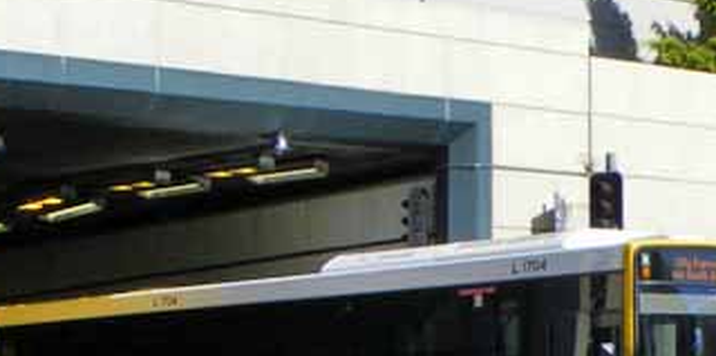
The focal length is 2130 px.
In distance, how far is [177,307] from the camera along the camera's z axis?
100ft

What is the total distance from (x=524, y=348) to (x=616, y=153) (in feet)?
35.1

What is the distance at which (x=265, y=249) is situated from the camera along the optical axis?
4105 centimetres

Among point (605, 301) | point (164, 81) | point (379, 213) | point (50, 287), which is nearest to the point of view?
point (605, 301)

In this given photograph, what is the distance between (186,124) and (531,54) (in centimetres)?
610

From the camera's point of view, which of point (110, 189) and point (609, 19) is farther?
point (609, 19)

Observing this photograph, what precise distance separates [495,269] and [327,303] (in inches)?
121

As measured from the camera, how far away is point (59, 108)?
30.0 meters

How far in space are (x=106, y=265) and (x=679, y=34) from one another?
49.3ft

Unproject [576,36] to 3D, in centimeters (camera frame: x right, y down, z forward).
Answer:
(359, -232, 3501)

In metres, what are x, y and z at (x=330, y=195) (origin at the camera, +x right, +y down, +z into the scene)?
(-0.51, 0.33, 39.22)

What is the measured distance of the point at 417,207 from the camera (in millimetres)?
34896

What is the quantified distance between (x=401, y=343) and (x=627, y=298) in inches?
149

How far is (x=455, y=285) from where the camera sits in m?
26.2

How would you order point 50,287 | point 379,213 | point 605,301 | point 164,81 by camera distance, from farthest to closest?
point 50,287 > point 379,213 > point 164,81 > point 605,301

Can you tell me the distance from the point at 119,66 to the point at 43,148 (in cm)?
698

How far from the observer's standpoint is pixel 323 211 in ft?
129

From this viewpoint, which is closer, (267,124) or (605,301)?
(605,301)

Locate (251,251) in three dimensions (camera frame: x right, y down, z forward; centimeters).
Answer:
(-205, 143, 4138)

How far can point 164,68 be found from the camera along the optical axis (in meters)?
30.0

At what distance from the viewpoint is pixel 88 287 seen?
4827 cm

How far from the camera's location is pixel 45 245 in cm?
5043

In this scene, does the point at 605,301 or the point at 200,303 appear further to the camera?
the point at 200,303
